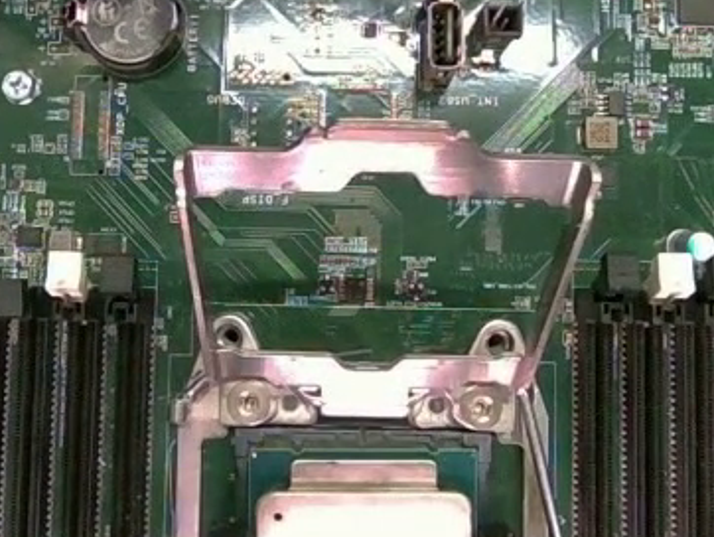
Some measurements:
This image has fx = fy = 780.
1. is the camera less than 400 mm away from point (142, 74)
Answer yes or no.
yes
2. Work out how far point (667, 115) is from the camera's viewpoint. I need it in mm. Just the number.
168
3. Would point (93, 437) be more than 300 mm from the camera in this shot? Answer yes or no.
no
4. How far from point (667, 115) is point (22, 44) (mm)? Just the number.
140
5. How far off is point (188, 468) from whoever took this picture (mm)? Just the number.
160
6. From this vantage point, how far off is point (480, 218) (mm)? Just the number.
165
